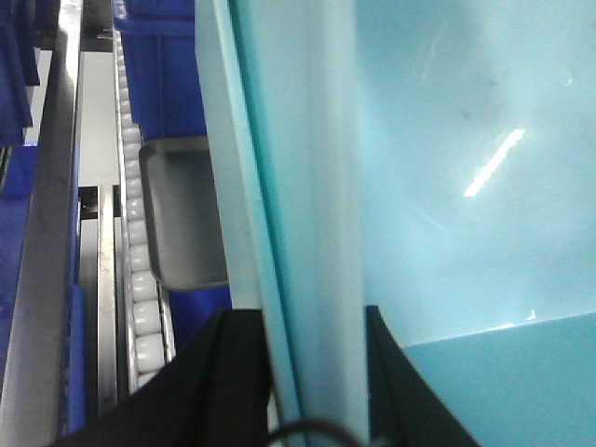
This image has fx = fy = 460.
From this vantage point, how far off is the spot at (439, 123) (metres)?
0.226 m or so.
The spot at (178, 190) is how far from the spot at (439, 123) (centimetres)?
Somewhere around 38.1 cm.
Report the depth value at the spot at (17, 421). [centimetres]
I'd estimate 30.9 cm.
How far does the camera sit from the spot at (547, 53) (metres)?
Roughly 0.231 m from the viewpoint.
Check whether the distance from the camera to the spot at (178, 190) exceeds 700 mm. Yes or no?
no
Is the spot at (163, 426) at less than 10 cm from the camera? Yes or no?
yes
